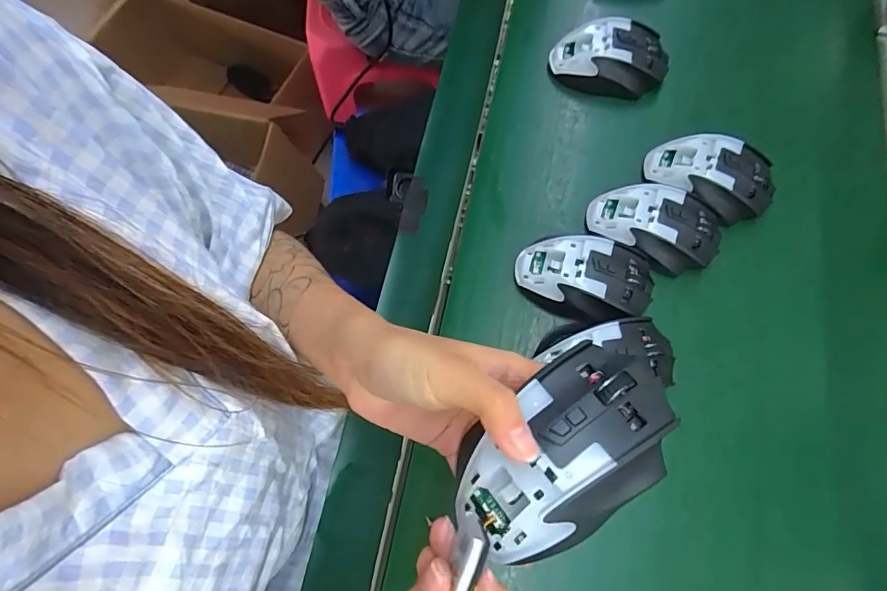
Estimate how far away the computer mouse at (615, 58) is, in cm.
48.1
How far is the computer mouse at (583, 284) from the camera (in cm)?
40.0
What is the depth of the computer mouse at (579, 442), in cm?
22.1
